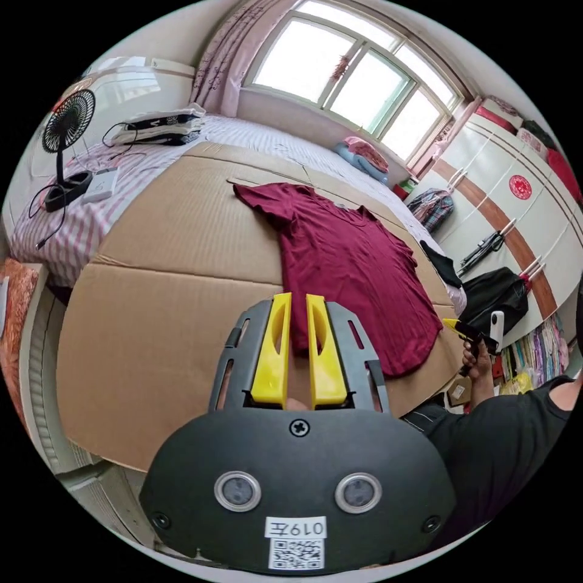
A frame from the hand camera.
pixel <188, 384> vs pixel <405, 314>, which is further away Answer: pixel <405, 314>
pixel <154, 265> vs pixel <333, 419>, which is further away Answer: pixel <154, 265>
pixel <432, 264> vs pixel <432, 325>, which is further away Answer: pixel <432, 264>
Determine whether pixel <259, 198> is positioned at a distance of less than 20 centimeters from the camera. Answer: no
